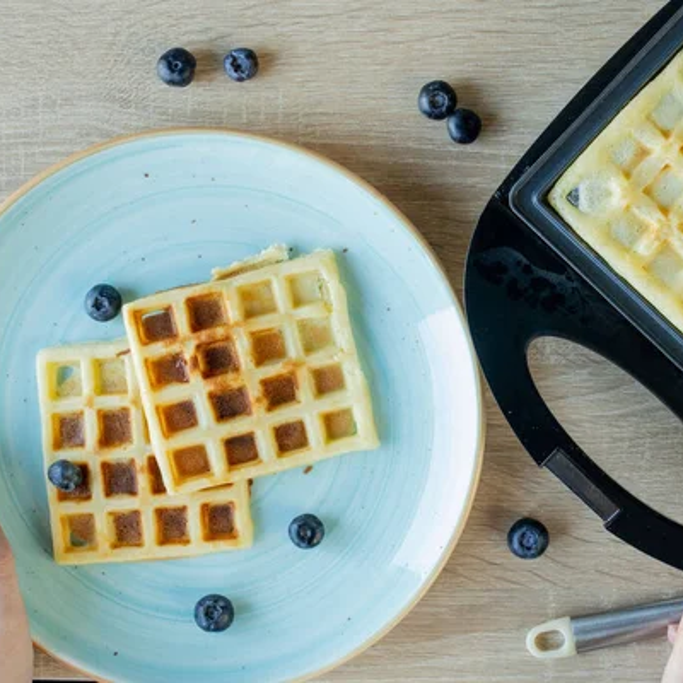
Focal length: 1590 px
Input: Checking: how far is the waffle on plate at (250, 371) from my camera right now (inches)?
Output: 29.8
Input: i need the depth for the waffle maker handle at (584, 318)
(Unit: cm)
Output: 70.9
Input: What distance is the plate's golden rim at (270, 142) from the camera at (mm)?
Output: 747
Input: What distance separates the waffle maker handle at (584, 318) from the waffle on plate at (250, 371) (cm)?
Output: 16.2
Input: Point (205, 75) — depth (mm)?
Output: 776
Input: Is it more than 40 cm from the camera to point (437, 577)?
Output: Yes
